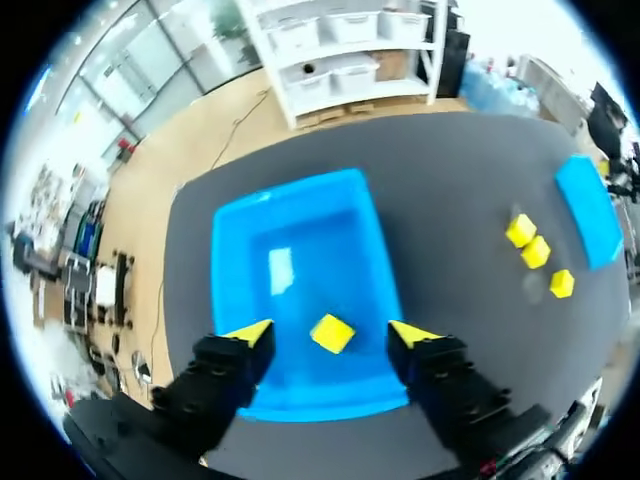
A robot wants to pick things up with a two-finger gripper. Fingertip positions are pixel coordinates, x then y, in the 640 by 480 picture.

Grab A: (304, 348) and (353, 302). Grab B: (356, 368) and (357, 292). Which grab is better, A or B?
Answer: A

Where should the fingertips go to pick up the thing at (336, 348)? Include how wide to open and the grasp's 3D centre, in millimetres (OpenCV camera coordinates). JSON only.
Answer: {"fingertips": [[315, 317], [355, 346]], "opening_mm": 56, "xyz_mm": [6, 96, 216]}

